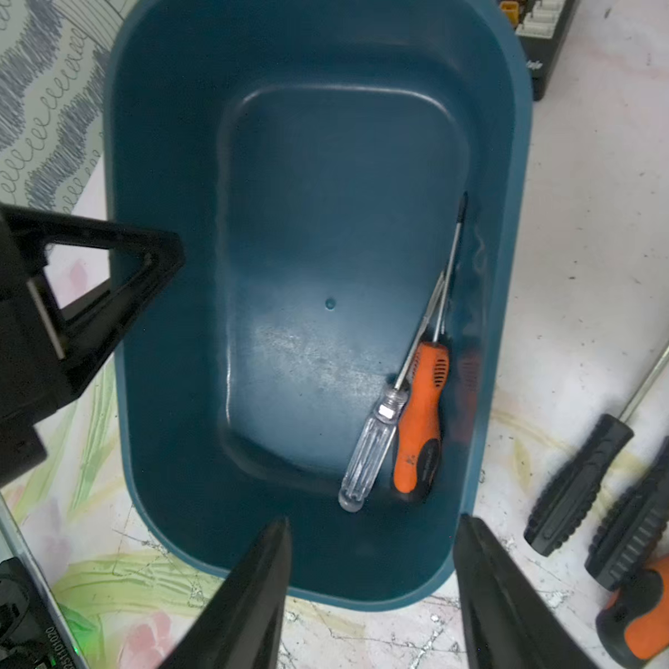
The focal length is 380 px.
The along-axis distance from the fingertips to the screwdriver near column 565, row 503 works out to 7 cm.
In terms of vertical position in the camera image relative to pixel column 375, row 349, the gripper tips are further down.
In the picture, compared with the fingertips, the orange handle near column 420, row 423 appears higher.
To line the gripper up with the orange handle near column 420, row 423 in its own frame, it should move 3 cm right and 4 cm down.
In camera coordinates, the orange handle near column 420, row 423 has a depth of 20 cm.
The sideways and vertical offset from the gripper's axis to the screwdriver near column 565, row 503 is 10 cm right and 7 cm down.
